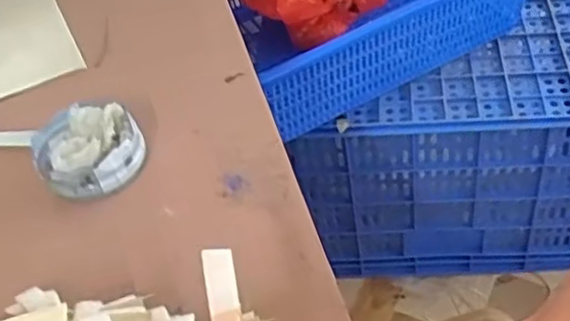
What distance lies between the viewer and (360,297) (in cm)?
118.7

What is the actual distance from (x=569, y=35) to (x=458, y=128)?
0.861 feet

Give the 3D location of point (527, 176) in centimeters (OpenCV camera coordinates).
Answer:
(37.2, 2.4, 100.5)

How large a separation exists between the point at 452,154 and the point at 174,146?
0.566 metres

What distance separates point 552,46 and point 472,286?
1.416 feet

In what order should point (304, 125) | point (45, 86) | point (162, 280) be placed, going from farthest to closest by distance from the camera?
point (304, 125) → point (45, 86) → point (162, 280)

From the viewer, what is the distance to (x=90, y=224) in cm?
46.7

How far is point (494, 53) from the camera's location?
3.295 feet

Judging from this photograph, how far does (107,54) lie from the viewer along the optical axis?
0.585 meters

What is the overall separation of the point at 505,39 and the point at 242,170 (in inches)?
26.58

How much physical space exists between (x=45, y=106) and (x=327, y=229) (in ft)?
2.092

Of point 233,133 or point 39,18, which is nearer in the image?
point 233,133

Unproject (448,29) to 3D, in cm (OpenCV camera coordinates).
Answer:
(22.9, -18.3, 92.7)

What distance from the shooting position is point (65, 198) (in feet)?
1.564

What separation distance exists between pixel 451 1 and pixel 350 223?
0.405 meters

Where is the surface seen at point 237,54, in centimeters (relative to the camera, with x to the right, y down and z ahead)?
(-3.8, -8.7, 56.8)

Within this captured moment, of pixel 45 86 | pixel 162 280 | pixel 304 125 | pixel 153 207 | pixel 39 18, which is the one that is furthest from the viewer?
pixel 304 125

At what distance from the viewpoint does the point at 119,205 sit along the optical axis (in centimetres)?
47.7

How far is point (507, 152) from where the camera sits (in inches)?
38.09

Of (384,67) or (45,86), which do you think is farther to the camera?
(384,67)

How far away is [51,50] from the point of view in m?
0.603

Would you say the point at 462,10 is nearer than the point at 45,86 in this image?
No

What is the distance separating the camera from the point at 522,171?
997 mm
